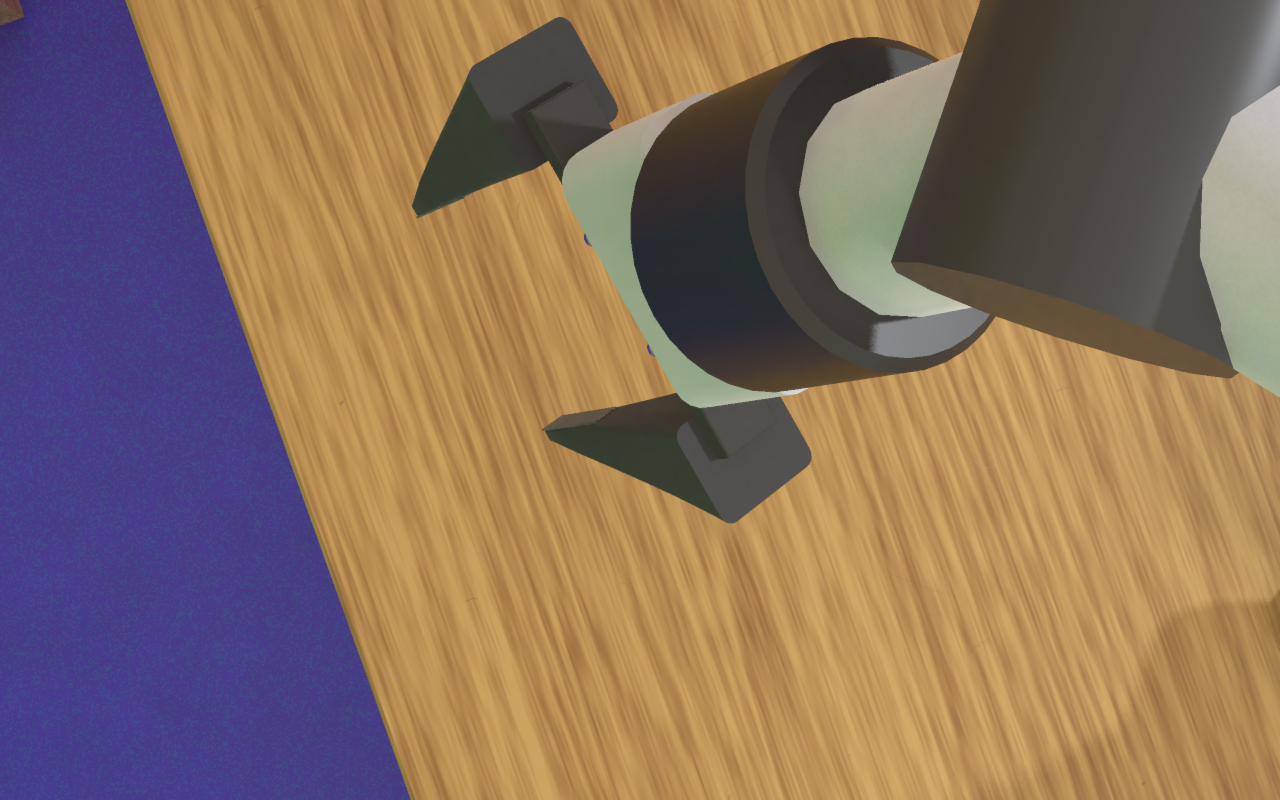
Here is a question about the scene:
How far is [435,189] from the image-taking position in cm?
56.3

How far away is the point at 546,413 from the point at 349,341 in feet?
0.26

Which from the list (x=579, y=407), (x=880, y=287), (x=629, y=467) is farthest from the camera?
(x=579, y=407)

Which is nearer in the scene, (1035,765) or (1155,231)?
(1155,231)

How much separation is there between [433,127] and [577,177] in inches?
9.43

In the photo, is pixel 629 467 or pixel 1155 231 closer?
pixel 1155 231

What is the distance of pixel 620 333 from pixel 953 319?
30.2 centimetres

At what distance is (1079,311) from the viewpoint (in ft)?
1.06

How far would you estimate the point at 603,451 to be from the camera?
57.1cm

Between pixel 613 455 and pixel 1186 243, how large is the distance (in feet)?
0.90

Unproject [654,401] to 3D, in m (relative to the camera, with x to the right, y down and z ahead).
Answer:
(0.004, 0.000, 0.555)

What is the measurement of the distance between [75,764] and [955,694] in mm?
916

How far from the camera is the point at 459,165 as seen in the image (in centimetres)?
53.5

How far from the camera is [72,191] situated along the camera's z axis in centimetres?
141.8

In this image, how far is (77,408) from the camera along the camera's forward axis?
1.42 m

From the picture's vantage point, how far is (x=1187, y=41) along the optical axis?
31.4 cm

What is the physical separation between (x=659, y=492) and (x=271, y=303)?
16.3 cm

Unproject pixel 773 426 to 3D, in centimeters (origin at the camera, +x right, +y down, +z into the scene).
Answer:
(3.7, 0.7, 52.2)

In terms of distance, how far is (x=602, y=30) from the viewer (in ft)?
2.31

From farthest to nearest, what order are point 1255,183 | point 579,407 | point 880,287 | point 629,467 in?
point 579,407 → point 629,467 → point 880,287 → point 1255,183

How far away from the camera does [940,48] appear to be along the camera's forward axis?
70.4 centimetres

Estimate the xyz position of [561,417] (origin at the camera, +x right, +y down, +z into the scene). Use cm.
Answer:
(-2.5, 0.6, 60.4)
